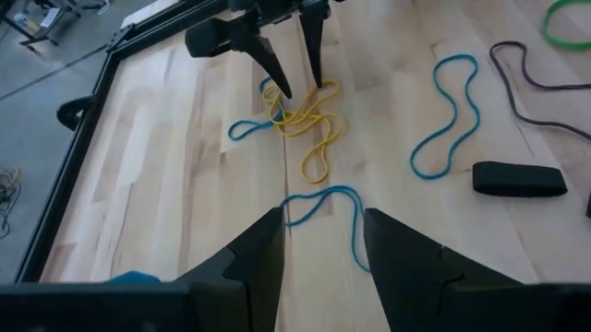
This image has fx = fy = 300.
Input: What's the z-distance of pixel x=137, y=52 from the camera? Use a full sentence.
Output: In camera coordinates, pixel x=137, y=52 has a depth of 0.598 meters.
Input: Work out how far pixel x=137, y=52 is from pixel x=56, y=260. Use a full sentence.
Output: The distance separating pixel x=137, y=52 and pixel x=56, y=260 is roughly 0.412 meters.
Input: How much distance separates the camera from pixel x=392, y=197? Use a full sentence.
Output: The camera sees pixel x=392, y=197 at a depth of 0.259 meters.
